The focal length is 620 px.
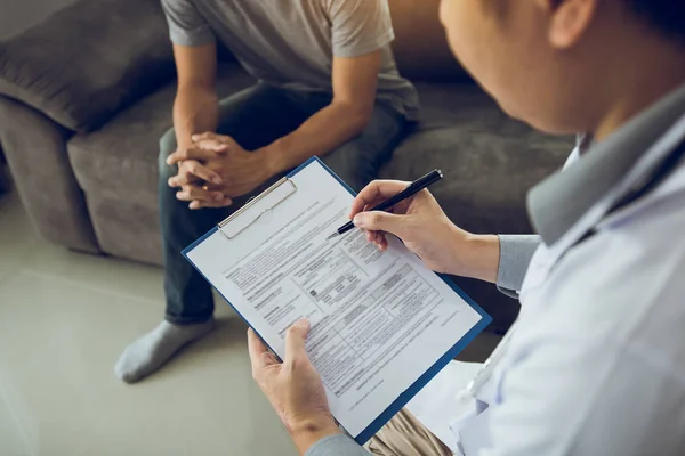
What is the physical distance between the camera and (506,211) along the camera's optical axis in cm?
133

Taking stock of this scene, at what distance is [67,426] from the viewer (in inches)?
56.9

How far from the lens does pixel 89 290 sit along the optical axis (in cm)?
178

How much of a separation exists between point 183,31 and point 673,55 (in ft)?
4.26

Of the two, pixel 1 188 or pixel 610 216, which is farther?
pixel 1 188

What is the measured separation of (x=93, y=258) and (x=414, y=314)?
4.46 ft

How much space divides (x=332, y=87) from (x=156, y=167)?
48 centimetres

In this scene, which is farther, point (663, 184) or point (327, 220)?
point (327, 220)

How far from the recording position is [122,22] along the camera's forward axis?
176 cm

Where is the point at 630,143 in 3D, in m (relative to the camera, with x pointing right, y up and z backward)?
(0.20, 0.06, -0.43)

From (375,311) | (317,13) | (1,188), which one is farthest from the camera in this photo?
(1,188)

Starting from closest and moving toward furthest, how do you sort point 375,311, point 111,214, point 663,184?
point 663,184 → point 375,311 → point 111,214

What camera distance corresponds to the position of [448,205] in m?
1.36

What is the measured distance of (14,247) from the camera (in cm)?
193

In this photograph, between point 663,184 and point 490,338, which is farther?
point 490,338

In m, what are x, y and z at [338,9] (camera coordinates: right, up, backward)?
(-0.01, 0.47, -1.33)

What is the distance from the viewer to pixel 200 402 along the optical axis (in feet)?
4.84

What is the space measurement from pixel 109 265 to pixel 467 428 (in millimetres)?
1418

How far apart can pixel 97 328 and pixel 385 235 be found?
1086 mm

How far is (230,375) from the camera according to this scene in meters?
1.53

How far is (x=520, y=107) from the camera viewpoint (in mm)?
494

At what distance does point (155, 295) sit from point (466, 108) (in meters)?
1.00

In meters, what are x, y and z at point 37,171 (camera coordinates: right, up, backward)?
(-0.84, 0.15, -1.71)
